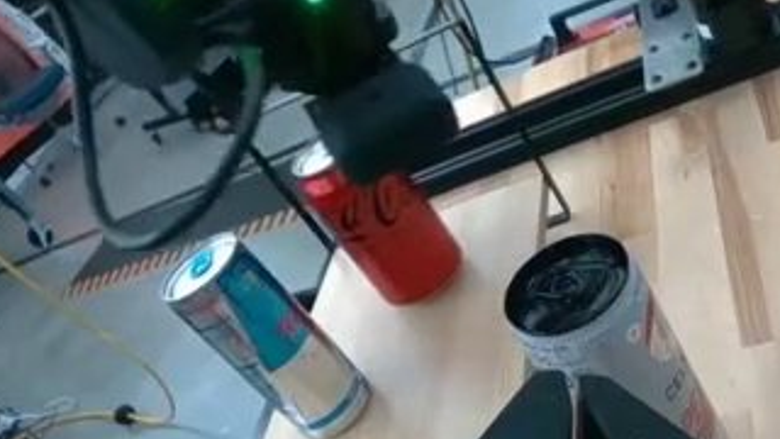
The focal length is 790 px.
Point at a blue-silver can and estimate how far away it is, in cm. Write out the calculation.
Location: (276, 337)
Edge pixels: (188, 255), (355, 422)
Size in the image = √((355 - 188)² + (422 - 255)²) = 236 px
True size ≈ 14.2 cm
Distance from the camera = focal length × true size / size in the image = 790 × 14.2 / 236 = 47.5 cm
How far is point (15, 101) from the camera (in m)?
4.726
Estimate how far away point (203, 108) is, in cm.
38.0
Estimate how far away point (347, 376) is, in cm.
49.1
